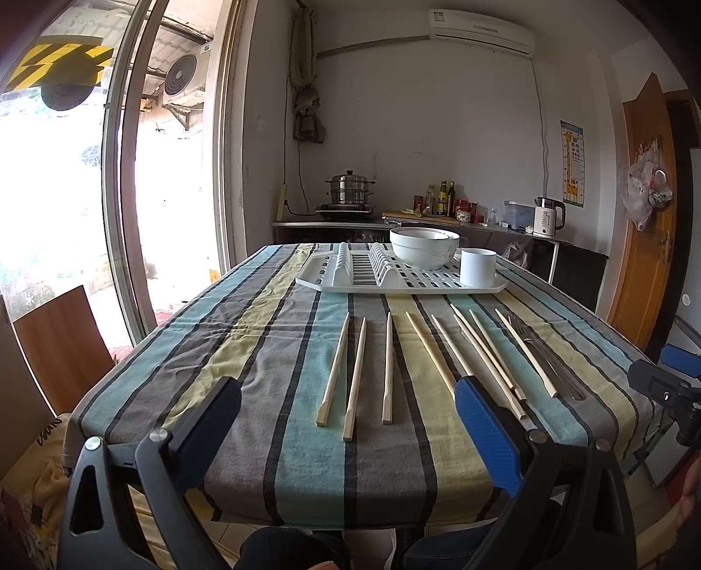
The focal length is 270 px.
Operator: the camera and the surface at (490, 110) less than 100 cm apart? (yes/no)
Robot: No
Operator: If I'm looking through this camera, how far away is the surface at (452, 293)? Use cm. Just the number.
Robot: 43.5
Operator: Distance from camera to the surface at (380, 103) minus distance to the surface at (478, 364): what is it? Use cm. Just the number.
Robot: 129.0
Operator: Determine the additional camera distance of the surface at (567, 287) over the surface at (298, 420). Use cm. Just the number.
Robot: 131.2
